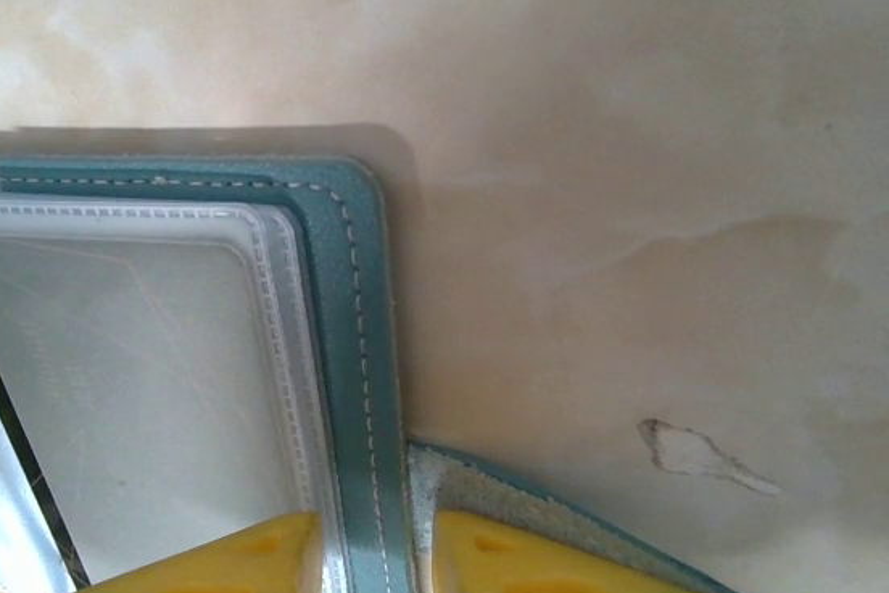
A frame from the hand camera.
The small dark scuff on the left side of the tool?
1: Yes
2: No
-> 2
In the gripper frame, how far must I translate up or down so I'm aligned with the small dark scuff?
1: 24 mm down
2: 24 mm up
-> 2
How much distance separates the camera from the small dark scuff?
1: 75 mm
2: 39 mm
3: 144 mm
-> 1
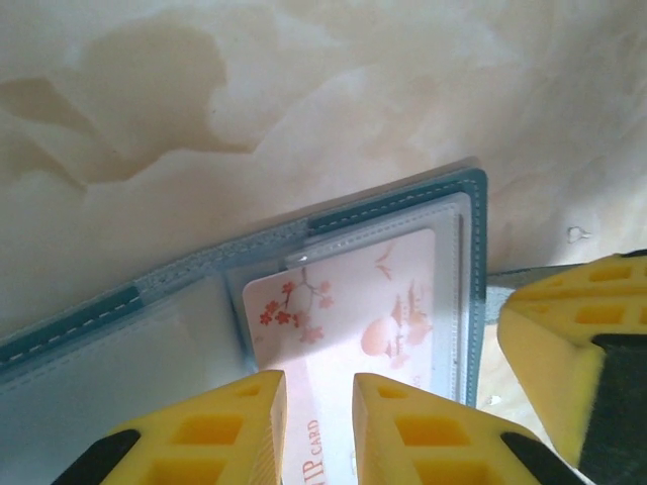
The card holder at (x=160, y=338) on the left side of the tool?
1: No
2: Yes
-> 2
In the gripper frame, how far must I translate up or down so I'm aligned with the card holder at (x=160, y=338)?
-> 13 mm up
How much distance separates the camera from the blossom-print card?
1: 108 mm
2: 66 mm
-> 1
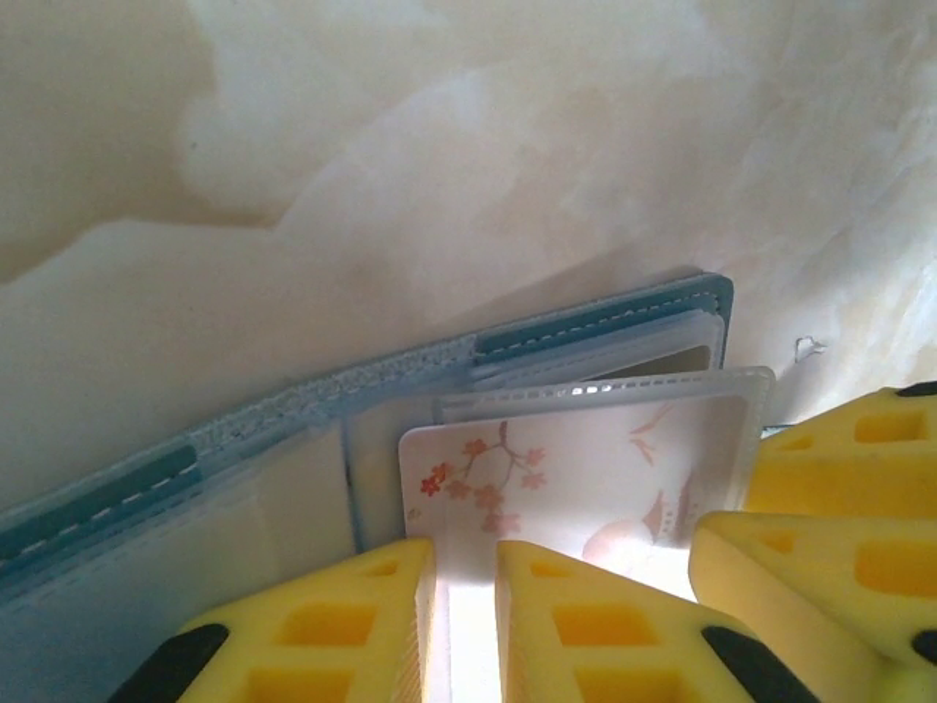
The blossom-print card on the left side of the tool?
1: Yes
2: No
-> 2
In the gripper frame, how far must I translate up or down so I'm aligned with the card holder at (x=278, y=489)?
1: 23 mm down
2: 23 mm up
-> 2
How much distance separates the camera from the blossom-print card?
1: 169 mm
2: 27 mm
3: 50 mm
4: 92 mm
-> 4
